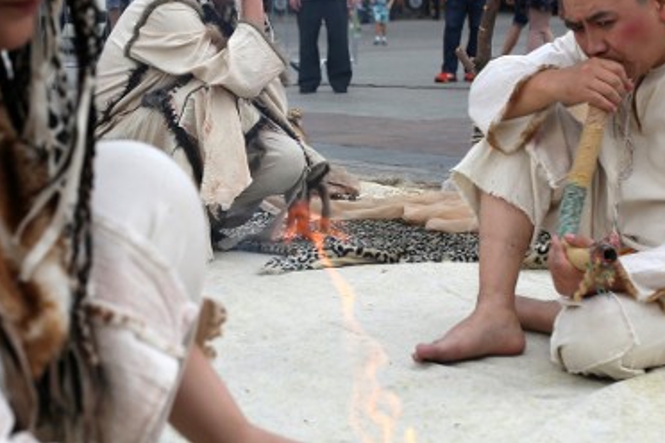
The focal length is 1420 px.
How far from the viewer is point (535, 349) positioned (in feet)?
12.1

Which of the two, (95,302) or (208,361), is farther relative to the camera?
(208,361)

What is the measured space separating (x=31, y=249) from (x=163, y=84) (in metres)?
3.42

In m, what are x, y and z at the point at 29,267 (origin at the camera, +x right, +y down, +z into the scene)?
(-0.35, 0.05, 1.61)

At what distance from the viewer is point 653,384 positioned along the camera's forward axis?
3261mm

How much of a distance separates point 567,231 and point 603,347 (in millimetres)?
416

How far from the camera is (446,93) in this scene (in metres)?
12.5

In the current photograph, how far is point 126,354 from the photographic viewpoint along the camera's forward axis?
172 centimetres

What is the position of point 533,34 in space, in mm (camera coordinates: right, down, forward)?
(1781, -1663, 12766)

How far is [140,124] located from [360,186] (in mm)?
1700

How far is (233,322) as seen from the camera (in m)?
4.00

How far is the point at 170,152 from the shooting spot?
4.92m

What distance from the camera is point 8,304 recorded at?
5.24ft

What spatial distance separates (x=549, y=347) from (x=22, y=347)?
88.5 inches

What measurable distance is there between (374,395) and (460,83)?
10.8 metres

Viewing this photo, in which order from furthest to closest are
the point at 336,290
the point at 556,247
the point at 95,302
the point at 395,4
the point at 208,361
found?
the point at 395,4 → the point at 336,290 → the point at 556,247 → the point at 208,361 → the point at 95,302

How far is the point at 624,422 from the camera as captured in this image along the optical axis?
304 centimetres

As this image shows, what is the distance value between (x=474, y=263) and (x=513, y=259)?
113 centimetres

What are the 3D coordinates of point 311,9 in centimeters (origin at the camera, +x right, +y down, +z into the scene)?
(-18, -188, 1259)

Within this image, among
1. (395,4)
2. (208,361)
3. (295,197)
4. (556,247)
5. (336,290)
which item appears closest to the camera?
(208,361)

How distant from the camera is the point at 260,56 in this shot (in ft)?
16.4

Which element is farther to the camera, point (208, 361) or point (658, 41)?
point (658, 41)

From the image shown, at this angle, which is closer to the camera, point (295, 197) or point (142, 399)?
point (142, 399)
